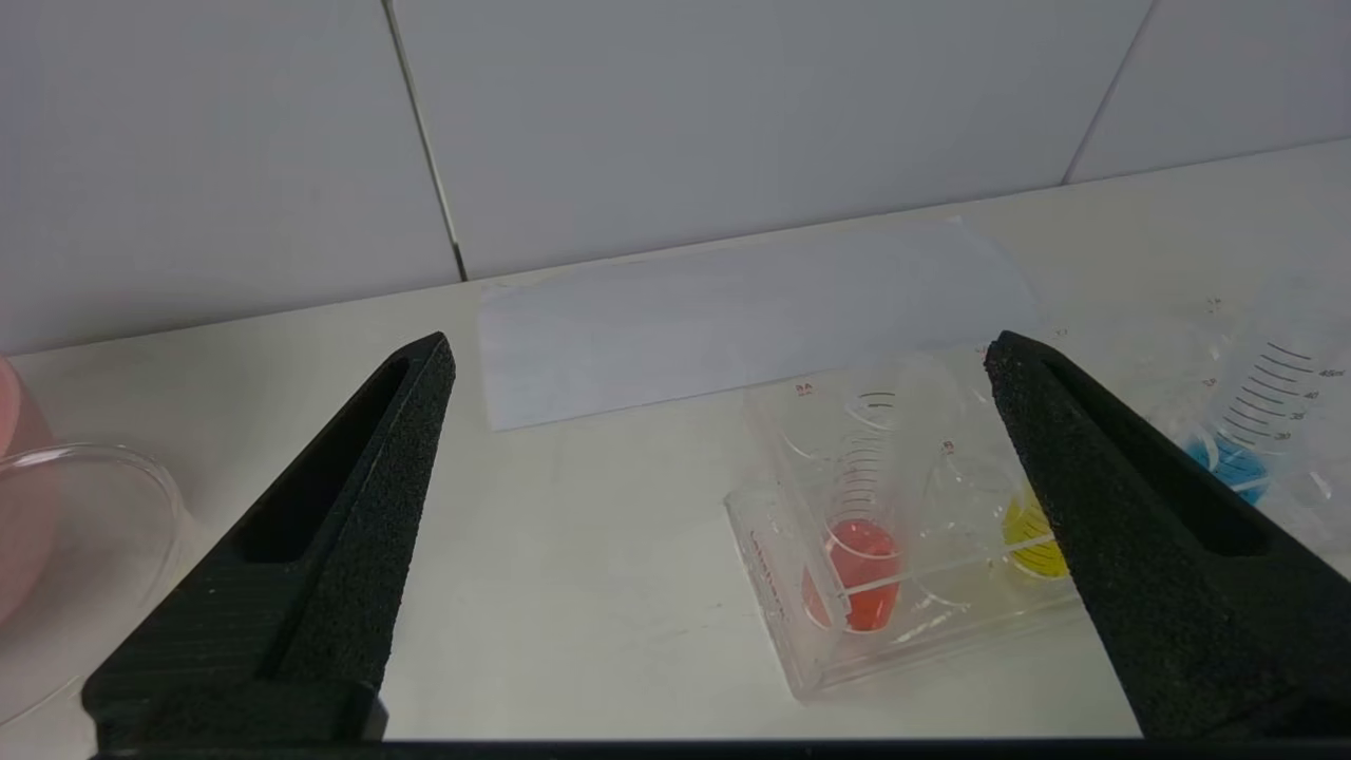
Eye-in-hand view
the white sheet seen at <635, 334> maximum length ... 31 cm
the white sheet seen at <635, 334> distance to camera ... 36 cm
